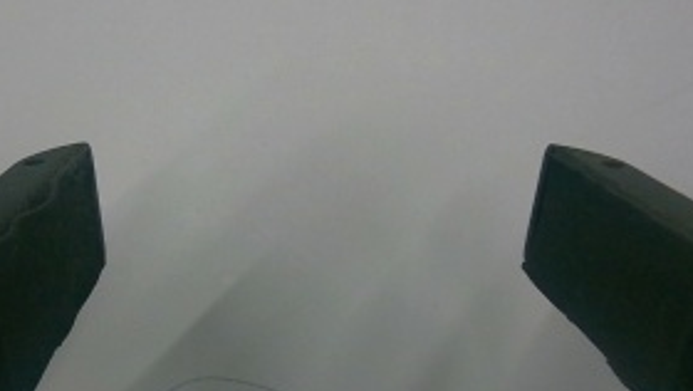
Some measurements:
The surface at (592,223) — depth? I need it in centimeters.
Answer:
8.8
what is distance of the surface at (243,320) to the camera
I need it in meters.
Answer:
0.118
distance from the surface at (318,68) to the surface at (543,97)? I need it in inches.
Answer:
2.6
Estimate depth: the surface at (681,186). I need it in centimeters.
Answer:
14.9
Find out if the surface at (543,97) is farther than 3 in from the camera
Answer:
yes
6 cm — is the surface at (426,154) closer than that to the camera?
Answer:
no
